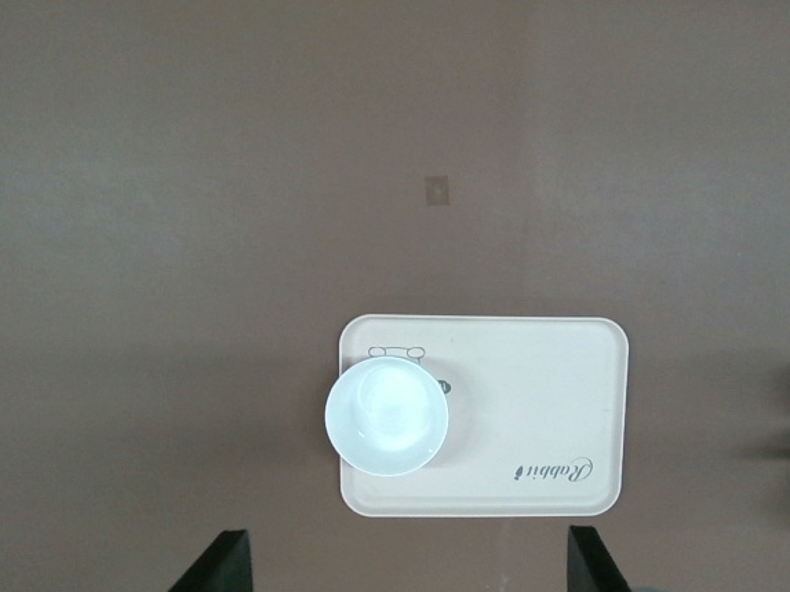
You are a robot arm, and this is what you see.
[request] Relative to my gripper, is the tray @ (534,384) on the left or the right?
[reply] right
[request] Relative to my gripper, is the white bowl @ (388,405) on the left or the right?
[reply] left
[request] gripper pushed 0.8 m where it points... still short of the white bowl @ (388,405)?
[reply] No
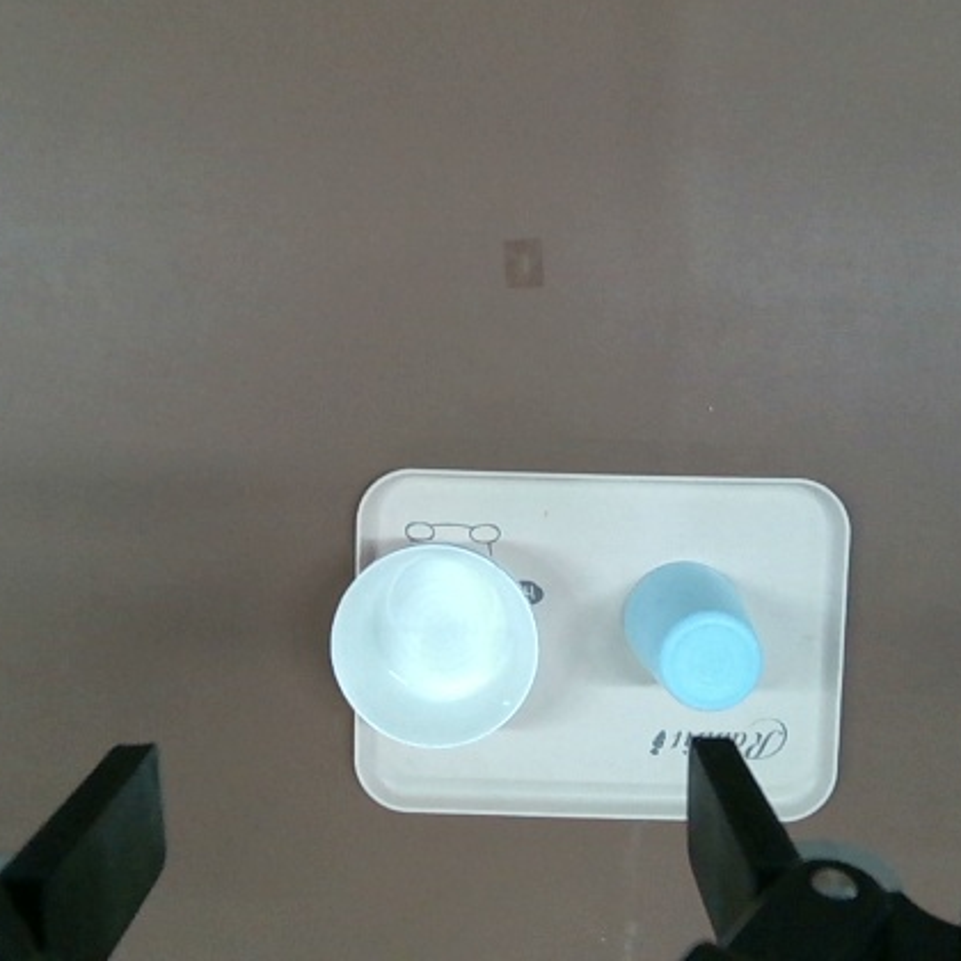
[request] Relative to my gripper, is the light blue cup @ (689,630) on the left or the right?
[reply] right
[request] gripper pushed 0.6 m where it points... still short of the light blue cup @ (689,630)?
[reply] No
